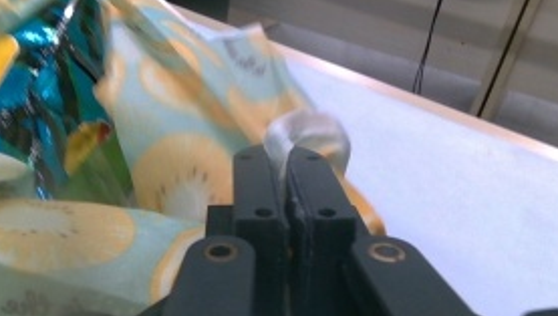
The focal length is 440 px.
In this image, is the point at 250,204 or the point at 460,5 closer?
the point at 250,204

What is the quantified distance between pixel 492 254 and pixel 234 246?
301mm

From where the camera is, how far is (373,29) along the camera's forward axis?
5.179 ft

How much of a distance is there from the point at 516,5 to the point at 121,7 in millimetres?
1436

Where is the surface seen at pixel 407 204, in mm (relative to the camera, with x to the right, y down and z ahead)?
(100, 36, 356)

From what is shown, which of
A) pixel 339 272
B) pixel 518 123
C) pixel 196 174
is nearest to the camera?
pixel 339 272

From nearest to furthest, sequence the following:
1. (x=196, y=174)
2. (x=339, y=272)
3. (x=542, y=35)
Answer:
(x=339, y=272) → (x=196, y=174) → (x=542, y=35)

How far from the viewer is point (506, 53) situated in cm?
141.0

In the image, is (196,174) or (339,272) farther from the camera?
(196,174)

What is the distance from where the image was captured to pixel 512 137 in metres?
0.46

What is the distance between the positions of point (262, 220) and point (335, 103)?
405 mm

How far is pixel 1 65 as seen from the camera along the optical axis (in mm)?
160

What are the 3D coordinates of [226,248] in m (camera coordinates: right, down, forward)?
(-0.008, 0.014, 0.070)

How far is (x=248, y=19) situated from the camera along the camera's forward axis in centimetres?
183.4

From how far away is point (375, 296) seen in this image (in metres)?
0.06

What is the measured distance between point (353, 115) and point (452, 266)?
0.631ft

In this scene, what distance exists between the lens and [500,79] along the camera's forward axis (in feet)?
4.81

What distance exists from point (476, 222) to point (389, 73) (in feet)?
4.49

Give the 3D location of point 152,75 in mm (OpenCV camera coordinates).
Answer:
(-49, -32, 164)

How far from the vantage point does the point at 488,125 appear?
0.48 meters

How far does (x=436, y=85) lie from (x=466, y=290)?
1384 millimetres

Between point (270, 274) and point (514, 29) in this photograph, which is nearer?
point (270, 274)

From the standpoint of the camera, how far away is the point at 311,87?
1.629 feet
